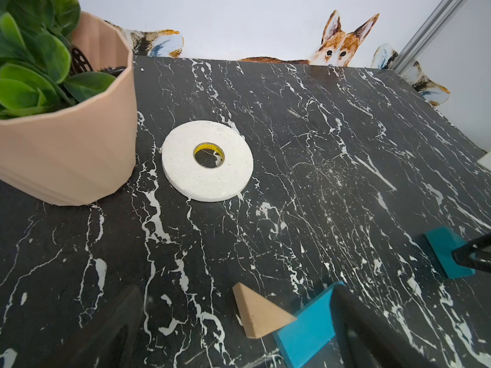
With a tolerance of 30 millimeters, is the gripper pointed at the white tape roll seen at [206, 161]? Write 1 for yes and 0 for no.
0
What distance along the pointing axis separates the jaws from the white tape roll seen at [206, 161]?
197 millimeters
